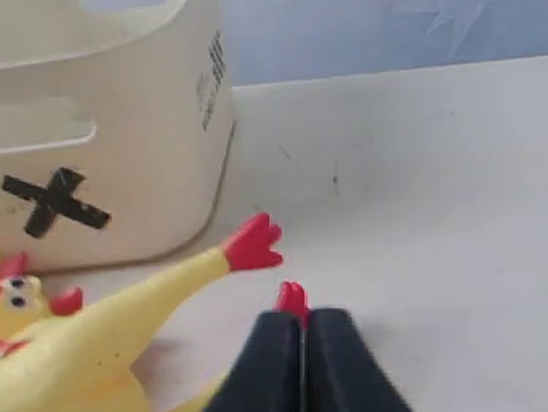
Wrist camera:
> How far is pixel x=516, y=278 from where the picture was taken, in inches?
approximately 16.8 in
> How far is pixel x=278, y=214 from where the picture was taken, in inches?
approximately 20.6 in
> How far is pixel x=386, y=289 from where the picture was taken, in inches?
approximately 17.3 in
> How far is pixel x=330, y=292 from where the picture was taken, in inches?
approximately 17.6 in
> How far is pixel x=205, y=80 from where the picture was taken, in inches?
approximately 20.7 in
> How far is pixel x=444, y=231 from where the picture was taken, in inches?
approximately 18.6 in
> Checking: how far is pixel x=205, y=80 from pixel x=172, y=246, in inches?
approximately 4.4 in
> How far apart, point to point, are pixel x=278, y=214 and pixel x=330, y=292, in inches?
approximately 3.7 in
